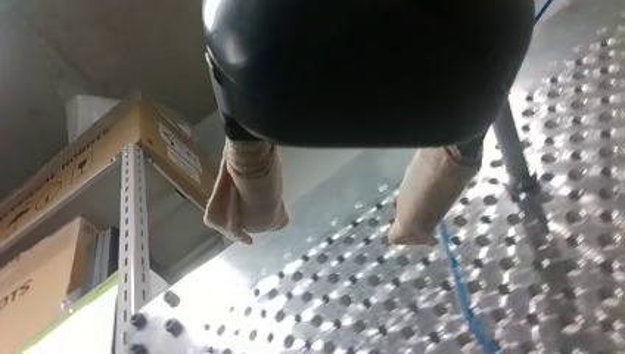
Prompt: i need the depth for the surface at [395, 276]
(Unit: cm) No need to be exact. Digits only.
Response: 25

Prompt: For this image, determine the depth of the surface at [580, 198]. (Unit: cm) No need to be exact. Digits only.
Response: 23

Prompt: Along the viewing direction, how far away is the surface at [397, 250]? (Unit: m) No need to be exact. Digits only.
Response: 0.27

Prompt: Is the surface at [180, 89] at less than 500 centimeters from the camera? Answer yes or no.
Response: Yes.

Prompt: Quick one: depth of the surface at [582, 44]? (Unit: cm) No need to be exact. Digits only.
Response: 30

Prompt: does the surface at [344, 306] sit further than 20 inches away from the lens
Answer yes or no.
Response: No.

